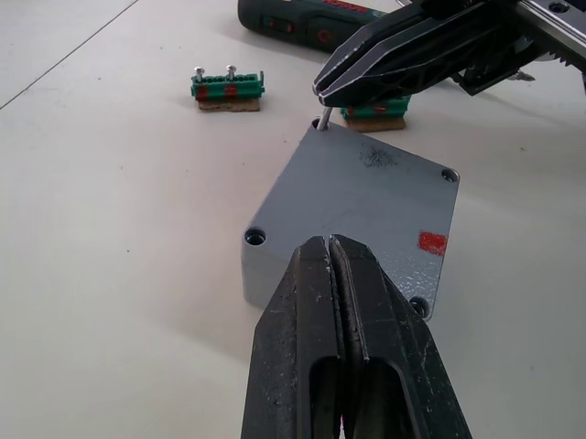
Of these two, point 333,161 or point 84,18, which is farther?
point 84,18

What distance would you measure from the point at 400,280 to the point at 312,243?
54 mm

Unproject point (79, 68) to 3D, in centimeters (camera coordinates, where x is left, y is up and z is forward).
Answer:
(15.3, 10.7, 25.3)

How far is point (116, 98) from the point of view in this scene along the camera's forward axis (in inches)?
9.43

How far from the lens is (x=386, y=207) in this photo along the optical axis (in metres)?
0.15

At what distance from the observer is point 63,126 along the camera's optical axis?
22.1 cm

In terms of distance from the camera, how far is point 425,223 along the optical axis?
0.475ft

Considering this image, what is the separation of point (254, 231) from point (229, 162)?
9.7cm

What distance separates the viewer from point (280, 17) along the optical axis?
0.27 m

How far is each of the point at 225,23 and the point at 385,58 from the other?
220 mm

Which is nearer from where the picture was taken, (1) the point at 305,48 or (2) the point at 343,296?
(2) the point at 343,296

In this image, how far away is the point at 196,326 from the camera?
164 mm

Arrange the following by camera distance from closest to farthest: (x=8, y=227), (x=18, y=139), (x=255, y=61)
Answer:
(x=8, y=227)
(x=18, y=139)
(x=255, y=61)

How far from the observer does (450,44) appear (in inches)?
5.31

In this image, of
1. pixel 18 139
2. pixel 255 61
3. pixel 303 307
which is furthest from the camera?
pixel 255 61

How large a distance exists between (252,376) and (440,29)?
0.444ft

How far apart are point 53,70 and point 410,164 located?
250 millimetres

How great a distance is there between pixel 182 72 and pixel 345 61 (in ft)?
0.53

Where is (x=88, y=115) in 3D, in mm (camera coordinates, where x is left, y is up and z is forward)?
(132, 66, 228)

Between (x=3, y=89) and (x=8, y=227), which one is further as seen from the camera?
(x=3, y=89)

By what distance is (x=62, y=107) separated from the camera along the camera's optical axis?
230 millimetres

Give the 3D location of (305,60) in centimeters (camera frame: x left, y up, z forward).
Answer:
(-0.9, 12.6, 28.5)

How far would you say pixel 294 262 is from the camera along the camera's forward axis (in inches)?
3.22
